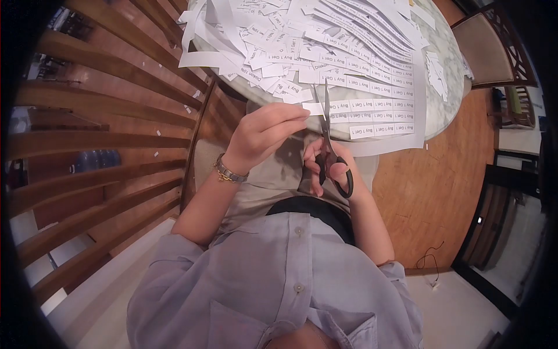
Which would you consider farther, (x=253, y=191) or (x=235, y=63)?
(x=253, y=191)

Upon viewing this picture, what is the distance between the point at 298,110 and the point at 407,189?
1.18 m

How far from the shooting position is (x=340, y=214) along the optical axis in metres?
0.34

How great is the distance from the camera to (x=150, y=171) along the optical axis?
58.1cm

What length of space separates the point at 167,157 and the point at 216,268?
1177 mm

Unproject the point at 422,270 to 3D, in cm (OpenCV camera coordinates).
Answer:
(126.0, 86.8, 101.5)

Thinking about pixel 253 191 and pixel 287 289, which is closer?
pixel 287 289

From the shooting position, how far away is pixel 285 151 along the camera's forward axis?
35.6cm

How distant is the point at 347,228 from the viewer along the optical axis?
0.33 meters

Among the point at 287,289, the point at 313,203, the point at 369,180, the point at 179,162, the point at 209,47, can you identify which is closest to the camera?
the point at 287,289

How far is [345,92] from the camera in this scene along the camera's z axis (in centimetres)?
22.5

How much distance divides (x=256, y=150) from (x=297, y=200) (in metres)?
0.15

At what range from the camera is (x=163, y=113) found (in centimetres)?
57.6

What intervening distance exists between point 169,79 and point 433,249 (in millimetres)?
2540

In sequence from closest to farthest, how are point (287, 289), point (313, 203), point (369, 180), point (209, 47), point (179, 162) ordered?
point (287, 289) → point (209, 47) → point (313, 203) → point (369, 180) → point (179, 162)

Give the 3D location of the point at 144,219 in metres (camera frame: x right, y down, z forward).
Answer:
(-0.632, 0.220, 0.637)

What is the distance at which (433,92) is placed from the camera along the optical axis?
0.724 ft

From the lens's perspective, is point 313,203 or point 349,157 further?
point 313,203

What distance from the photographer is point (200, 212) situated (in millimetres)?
237

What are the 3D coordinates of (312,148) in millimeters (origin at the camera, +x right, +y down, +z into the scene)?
(44, -33, 240)

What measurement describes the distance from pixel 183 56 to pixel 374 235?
1.438 feet

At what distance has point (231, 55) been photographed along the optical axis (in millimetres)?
214

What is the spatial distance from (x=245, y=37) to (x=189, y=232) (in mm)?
310
